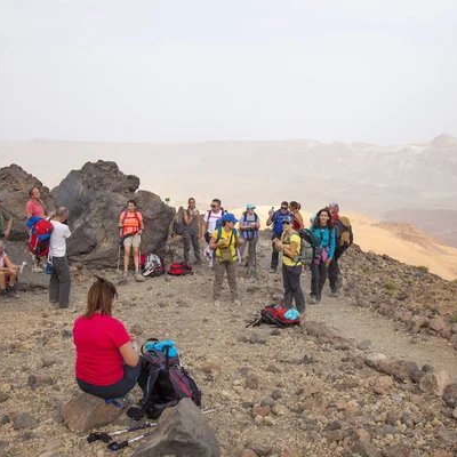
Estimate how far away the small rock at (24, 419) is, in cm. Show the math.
Opposite edges: (12, 422), (37, 422)
Actual size ~ 25.0 cm
Size in pixels = 37 - 12 = 25 px
Focal length ~ 450 px
Distance from the camera = focal length * actual size / size in pixels = 450 * 25.0 / 25 = 450.0 cm
